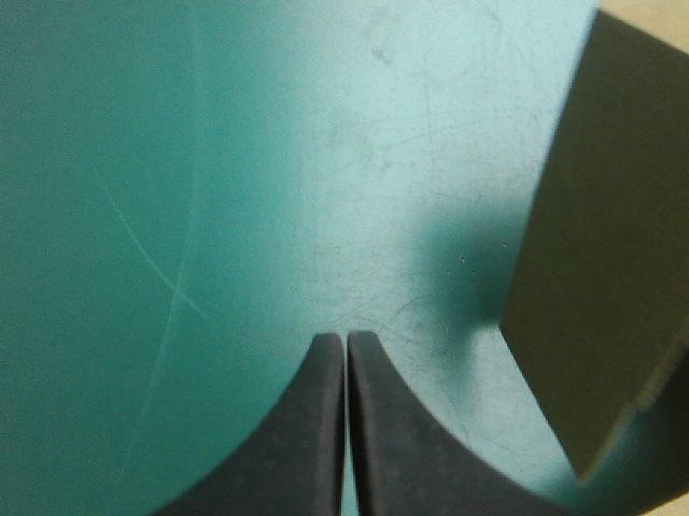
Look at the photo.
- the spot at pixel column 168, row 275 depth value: 32.6 cm
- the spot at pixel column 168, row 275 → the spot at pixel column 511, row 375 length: 21.9 cm
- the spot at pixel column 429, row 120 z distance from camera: 36.1 cm
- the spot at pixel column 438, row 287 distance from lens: 33.8 cm
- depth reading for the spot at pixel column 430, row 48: 37.2 cm
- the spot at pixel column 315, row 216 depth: 34.1 cm
